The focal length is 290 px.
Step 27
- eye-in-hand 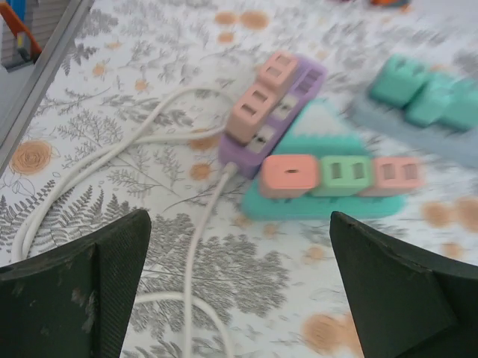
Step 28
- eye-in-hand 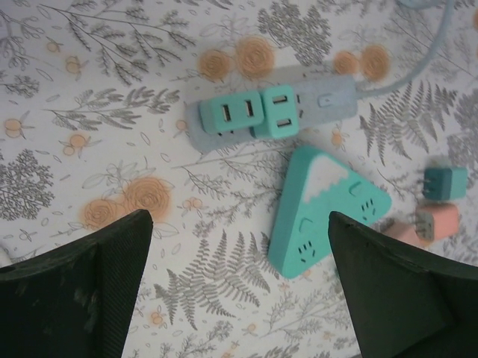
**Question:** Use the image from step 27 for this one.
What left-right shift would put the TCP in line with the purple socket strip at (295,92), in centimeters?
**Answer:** right: 6.1

